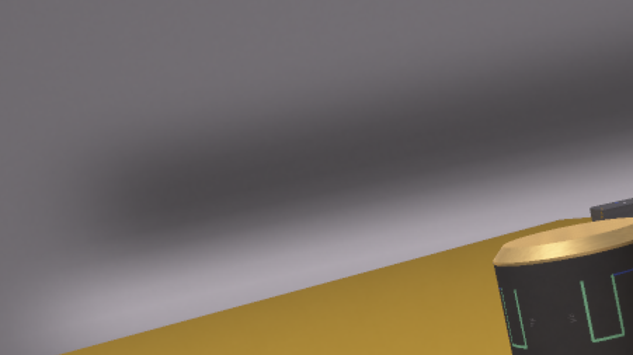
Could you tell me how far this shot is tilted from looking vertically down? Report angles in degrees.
Around 89 degrees.
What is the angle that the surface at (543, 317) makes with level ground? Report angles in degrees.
Around 90 degrees.
